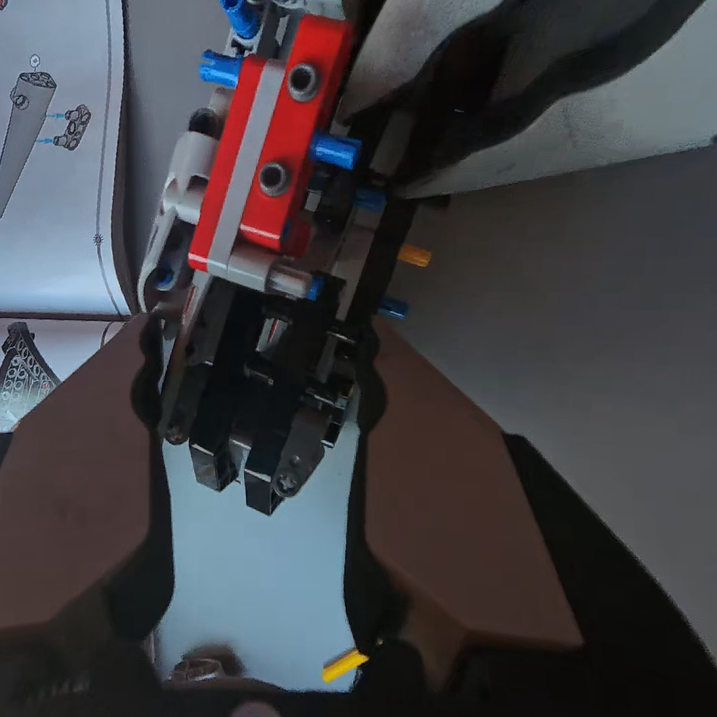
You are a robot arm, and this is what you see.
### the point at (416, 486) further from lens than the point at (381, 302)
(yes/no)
no

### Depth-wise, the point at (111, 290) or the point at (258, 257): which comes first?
For the point at (111, 290) versus the point at (258, 257), closer to the camera is the point at (258, 257).

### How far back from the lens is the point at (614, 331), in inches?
The distance from the camera to the point at (614, 331) is 7.0 inches.

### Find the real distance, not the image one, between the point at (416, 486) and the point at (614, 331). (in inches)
The point at (416, 486) and the point at (614, 331) sit about 4.6 inches from each other.

